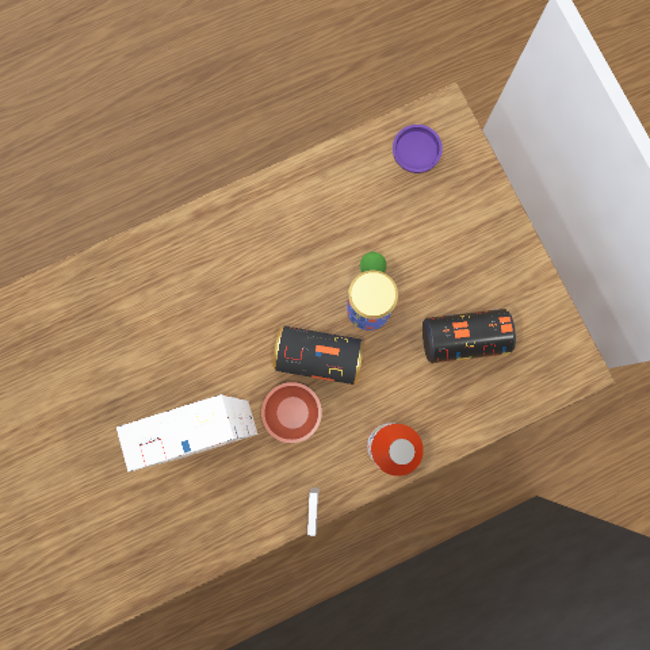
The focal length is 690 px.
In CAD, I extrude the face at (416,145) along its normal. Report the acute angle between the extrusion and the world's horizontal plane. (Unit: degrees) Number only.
90
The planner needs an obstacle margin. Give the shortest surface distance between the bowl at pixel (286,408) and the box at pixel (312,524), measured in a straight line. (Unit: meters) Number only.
0.067
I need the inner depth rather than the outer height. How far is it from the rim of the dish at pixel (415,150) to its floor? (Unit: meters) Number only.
0.011
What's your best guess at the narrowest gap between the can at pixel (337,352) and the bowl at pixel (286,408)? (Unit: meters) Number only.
0.011
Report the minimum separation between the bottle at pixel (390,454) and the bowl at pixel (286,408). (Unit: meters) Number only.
0.073
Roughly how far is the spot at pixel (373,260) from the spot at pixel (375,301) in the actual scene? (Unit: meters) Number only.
0.111
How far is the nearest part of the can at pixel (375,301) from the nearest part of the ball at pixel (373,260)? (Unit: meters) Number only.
0.010
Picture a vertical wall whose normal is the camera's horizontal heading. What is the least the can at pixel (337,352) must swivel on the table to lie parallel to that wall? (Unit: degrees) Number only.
10
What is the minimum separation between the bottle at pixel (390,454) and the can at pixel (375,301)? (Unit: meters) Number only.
0.138
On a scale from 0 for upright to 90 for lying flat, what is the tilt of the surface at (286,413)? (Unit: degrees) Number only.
90
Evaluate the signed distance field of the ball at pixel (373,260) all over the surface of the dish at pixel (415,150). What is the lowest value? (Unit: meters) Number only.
0.139
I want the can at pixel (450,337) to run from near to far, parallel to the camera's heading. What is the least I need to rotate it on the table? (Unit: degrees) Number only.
88
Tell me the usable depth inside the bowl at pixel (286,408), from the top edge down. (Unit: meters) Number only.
0.029
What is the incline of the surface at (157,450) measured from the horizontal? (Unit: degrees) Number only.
0
